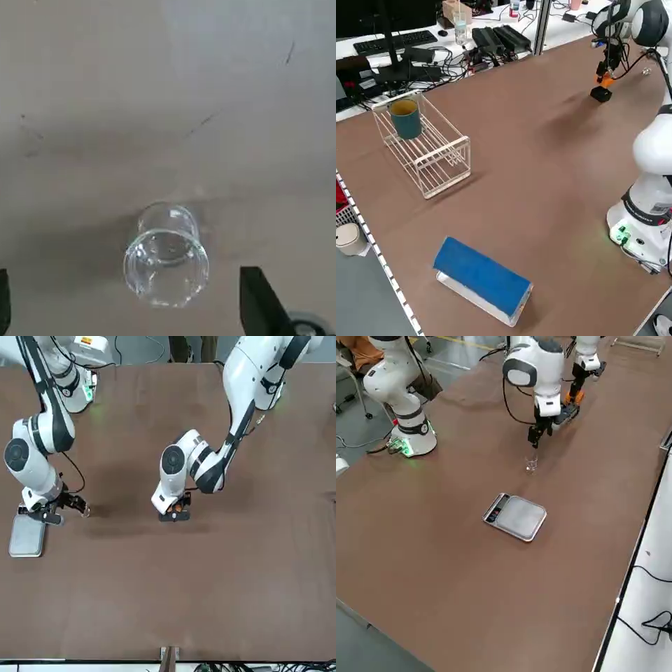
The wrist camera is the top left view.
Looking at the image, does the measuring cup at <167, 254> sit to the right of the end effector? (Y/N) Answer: Y
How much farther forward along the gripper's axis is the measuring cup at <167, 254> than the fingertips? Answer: 132 millimetres
